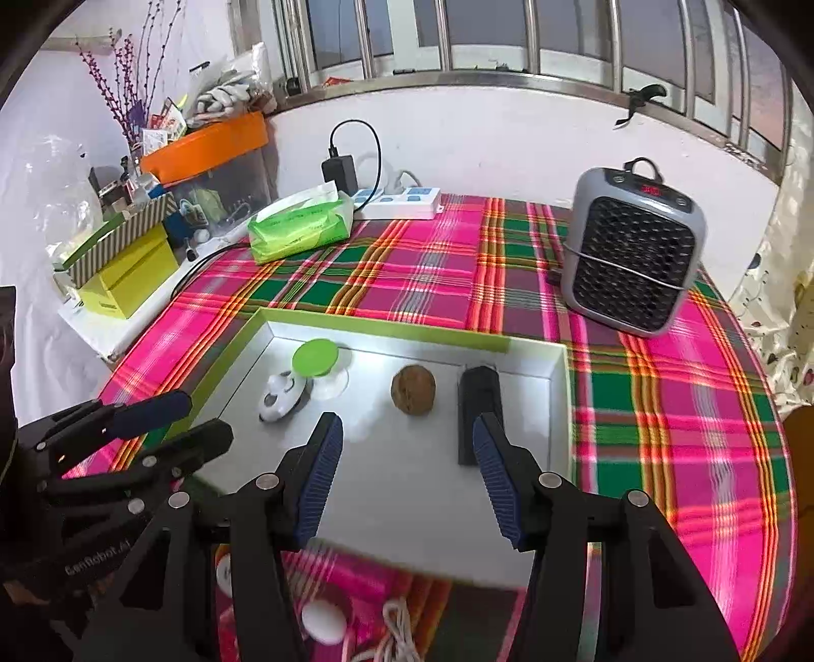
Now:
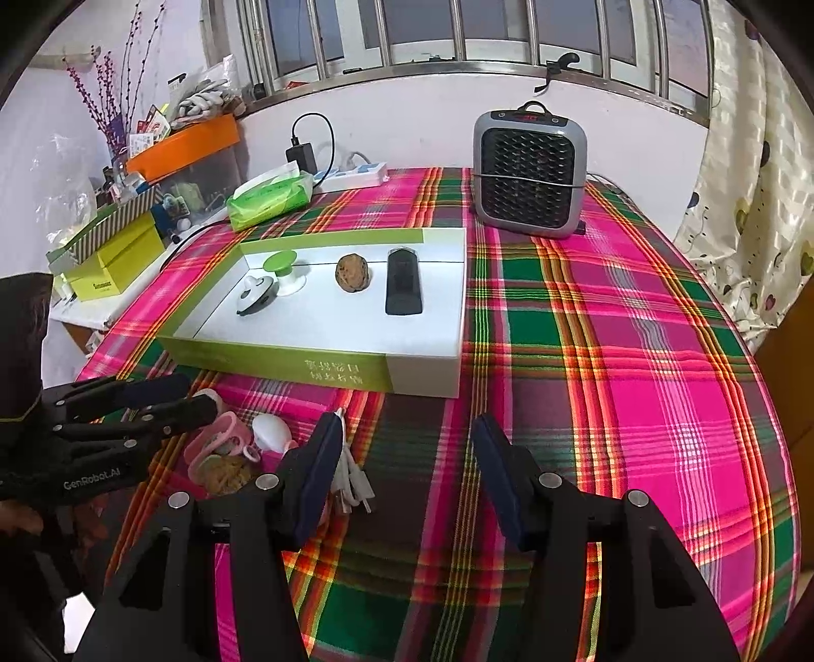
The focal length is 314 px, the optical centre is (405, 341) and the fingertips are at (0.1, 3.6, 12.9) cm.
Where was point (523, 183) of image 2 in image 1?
[628, 275]
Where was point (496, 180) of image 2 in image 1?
[598, 264]
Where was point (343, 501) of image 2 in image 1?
out of view
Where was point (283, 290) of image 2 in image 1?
[319, 391]
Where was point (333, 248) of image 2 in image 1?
[386, 339]
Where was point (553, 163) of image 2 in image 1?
[668, 258]
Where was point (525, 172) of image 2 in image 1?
[631, 260]
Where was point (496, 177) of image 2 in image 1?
[598, 262]
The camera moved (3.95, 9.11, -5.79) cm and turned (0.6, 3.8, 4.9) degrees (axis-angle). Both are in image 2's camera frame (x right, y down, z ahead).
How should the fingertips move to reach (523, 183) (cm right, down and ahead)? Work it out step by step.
Match in image 1: (628, 275)
Lens distortion: too large to triangulate
Depth ≈ 26.6 cm
Right of the camera ≈ 11.7 cm
Down from the camera ≈ -15.6 cm
From the fingertips = (right, down, depth) - fingertips = (11.7, -15.6, 26.6) - (0.1, 3.6, 12.9) = (11.6, -19.2, 13.7) cm
Would the fingertips close on that exact spot? no
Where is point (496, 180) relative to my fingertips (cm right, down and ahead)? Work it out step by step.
Match in image 1: (598, 264)
Lens distortion: too large to triangulate
Depth ≈ 27.5 cm
Right of the camera ≈ 9.2 cm
Down from the camera ≈ -16.2 cm
From the fingertips = (right, down, depth) - fingertips = (9.2, -16.2, 27.5) - (0.1, 3.6, 12.9) = (9.1, -19.8, 14.6) cm
Would the fingertips close on that exact spot? no
